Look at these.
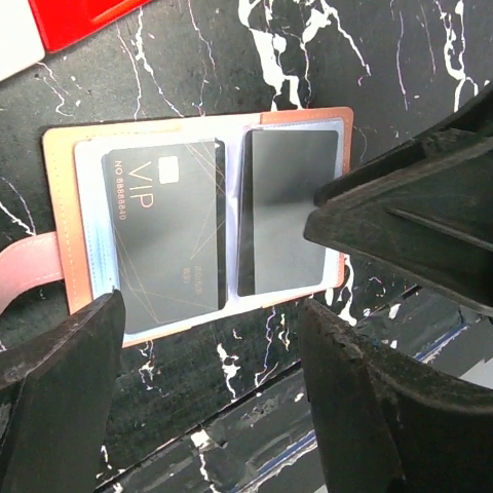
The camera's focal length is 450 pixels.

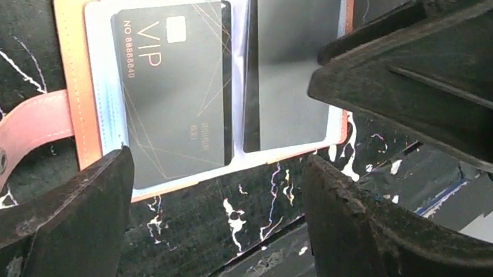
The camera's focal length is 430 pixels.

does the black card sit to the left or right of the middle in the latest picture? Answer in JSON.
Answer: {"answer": "left"}
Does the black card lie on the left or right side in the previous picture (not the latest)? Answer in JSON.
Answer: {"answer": "left"}
